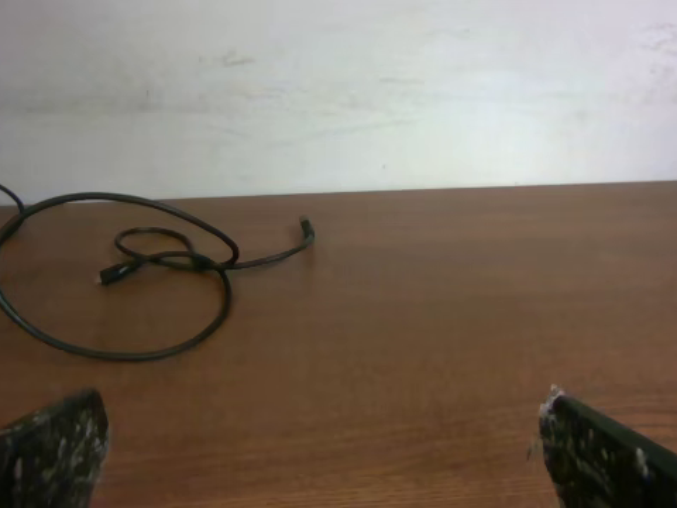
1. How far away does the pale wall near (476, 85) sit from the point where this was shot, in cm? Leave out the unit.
58.3
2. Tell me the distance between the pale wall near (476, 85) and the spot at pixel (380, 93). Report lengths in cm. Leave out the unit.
12.3
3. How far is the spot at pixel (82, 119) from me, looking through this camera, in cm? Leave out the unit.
56.0
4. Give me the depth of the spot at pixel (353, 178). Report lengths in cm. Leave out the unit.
63.2
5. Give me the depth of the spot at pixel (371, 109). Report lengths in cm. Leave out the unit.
58.6
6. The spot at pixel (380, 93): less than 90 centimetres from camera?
yes
